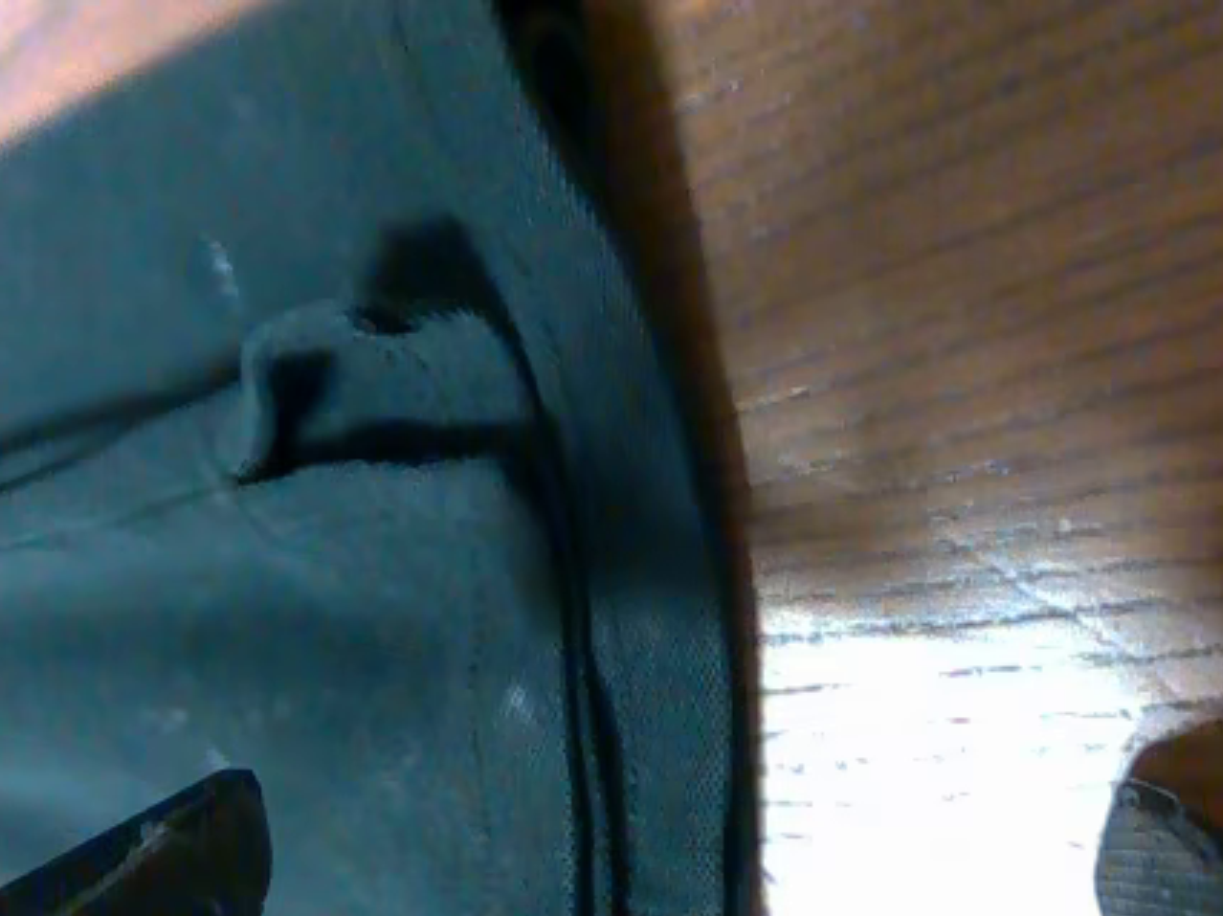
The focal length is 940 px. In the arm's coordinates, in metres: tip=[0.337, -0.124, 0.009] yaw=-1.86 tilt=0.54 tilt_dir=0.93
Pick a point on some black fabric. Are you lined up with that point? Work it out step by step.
Black fabric: at (242, 489)
Spot straight below the gripper: (780, 757)
Error right in the picture: about -0.094 m
Error up in the picture: about 0.024 m
Picture right, in the arm's axes = (cos(yaw), sin(yaw)) = (cos(-1.86), sin(-1.86)) = (-0.285, -0.958)
Picture up, in the arm's axes = (-sin(yaw), cos(yaw)) = (0.958, -0.285)
Move = error right * picture right + error up * picture up = -0.094 * (-0.285, -0.958) + 0.024 * (0.958, -0.285) = (0.050, 0.083) m
Goal = tip + move = (0.337, -0.124) + (0.050, 0.083) = (0.387, -0.041) m
Distance to move = sqrt(0.050^2 + 0.083^2) = 0.097 m
Lined up (within 0.02 m)? 0.097 >= 0.02, so no
